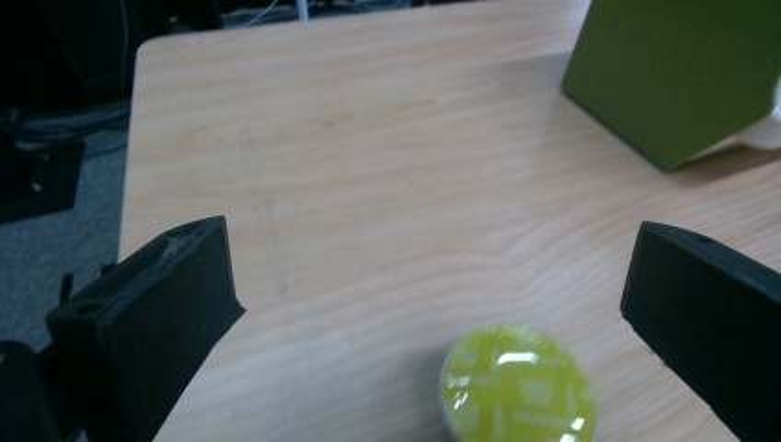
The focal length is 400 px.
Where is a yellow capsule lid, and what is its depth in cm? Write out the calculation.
Pixel: (512, 382)
Endpoints: (441, 383), (588, 383)
Span in pixels = 588 - 441 = 147 px
Physical span ≈ 5.3 cm
Distance = focal length · physical span / span in pixels = 400 · 5.3 / 147 = 14.4 cm
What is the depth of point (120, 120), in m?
1.368
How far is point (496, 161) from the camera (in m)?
0.285
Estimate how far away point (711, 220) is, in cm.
25.1
